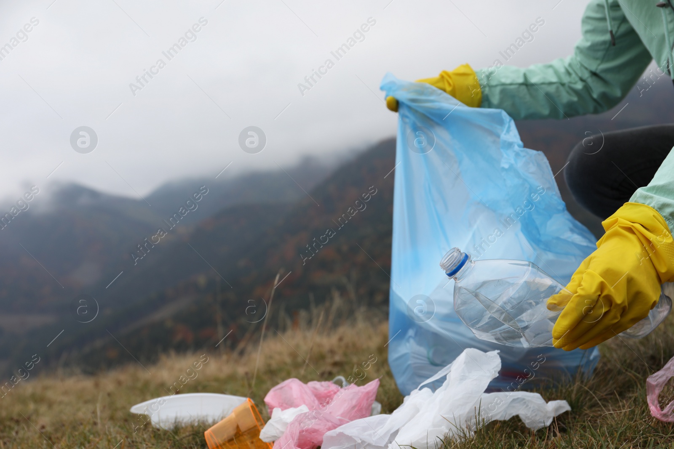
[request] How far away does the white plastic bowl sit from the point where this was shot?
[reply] About 99.0 cm
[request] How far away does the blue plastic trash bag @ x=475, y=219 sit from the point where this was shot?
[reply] About 91.8 cm
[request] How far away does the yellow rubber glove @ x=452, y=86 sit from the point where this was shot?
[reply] About 102.0 cm
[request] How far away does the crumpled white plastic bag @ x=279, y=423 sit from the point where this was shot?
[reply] About 80.6 cm
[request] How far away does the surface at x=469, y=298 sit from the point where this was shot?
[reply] About 77.3 cm
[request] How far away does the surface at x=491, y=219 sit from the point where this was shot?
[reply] About 90.0 cm
